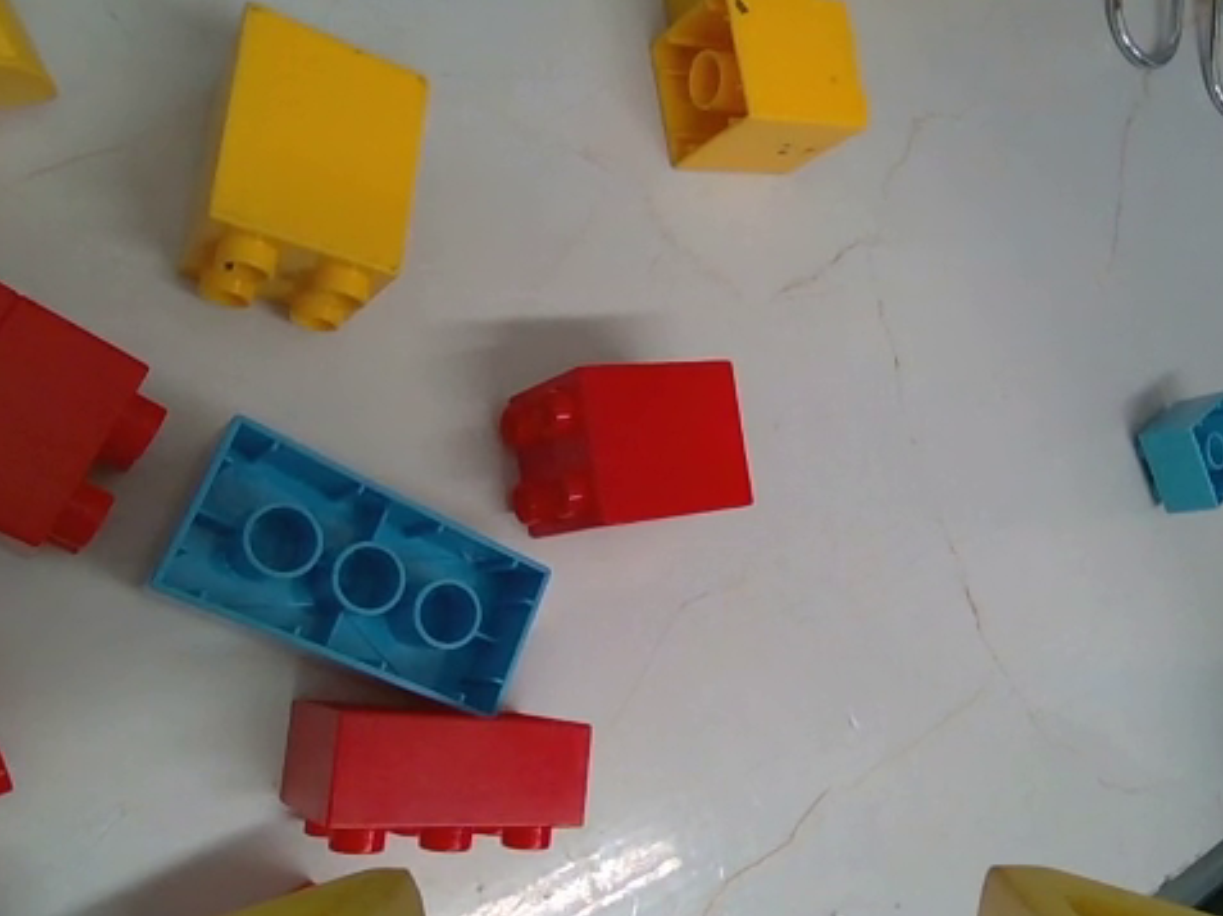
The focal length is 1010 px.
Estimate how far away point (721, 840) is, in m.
0.244
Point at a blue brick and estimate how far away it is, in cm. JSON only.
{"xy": [298, 547], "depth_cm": 17.5}
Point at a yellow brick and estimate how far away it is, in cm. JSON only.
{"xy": [308, 201], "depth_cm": 16.7}
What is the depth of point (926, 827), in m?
0.284
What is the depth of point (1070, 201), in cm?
34.6
